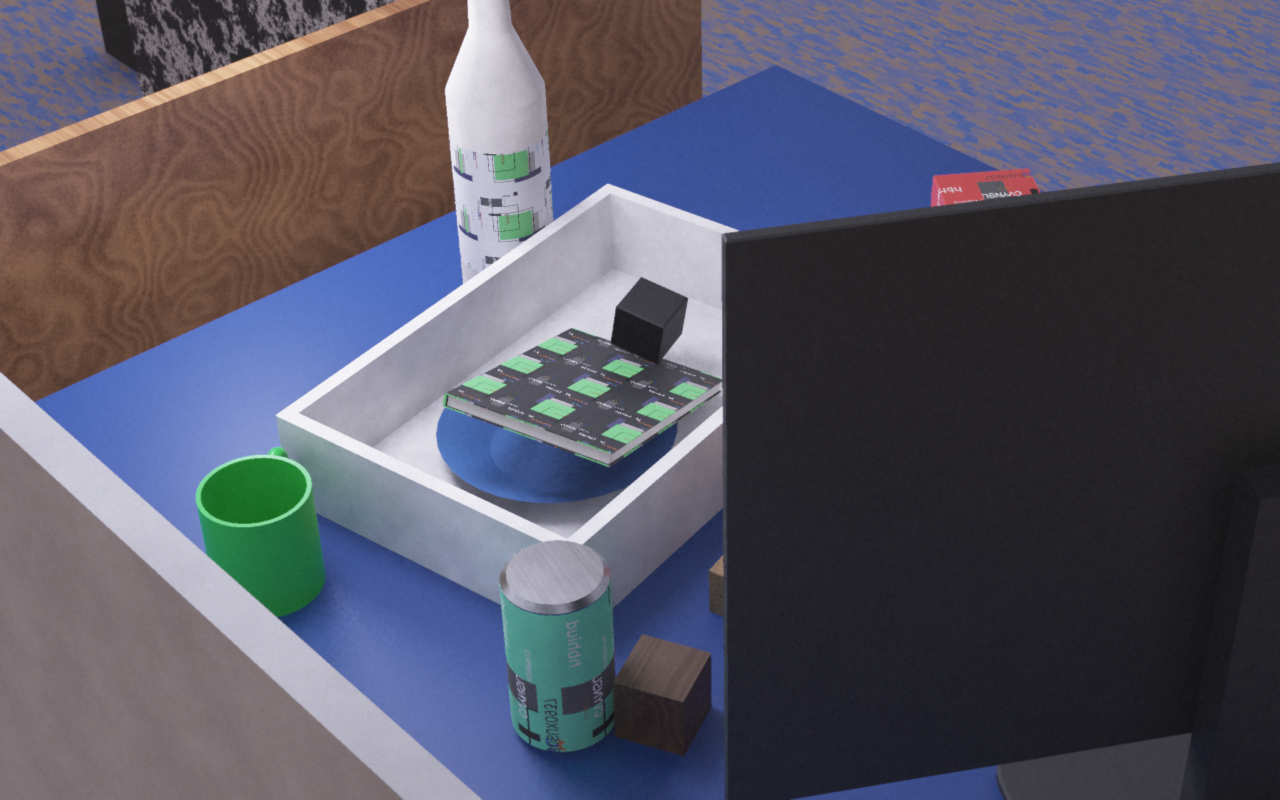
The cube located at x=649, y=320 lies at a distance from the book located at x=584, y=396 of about 0.3 feet.
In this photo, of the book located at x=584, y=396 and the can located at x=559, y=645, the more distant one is the book.
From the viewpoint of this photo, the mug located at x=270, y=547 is 4.5 feet away.
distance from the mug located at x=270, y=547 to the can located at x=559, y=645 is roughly 0.8 feet
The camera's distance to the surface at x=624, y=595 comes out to 4.6 feet.
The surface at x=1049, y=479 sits 3.4 feet from the camera.
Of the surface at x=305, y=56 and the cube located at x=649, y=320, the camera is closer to the cube located at x=649, y=320.
